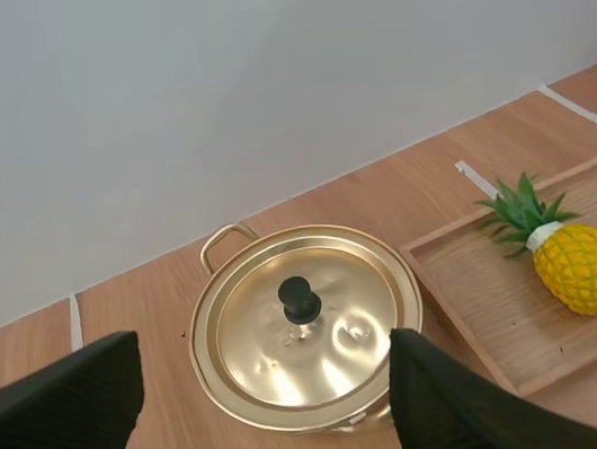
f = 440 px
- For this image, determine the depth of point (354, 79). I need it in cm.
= 44.6
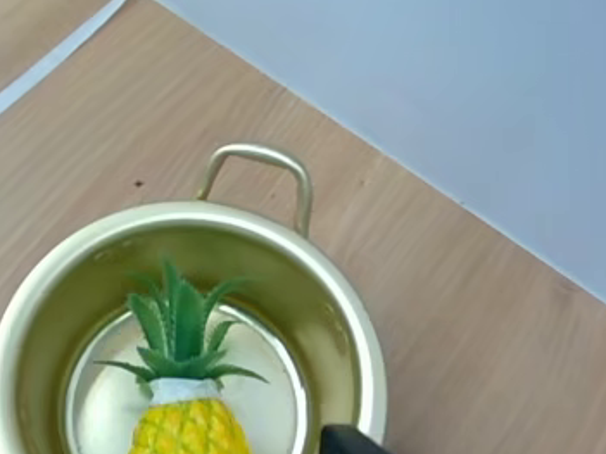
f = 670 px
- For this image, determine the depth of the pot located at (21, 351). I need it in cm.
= 26.6
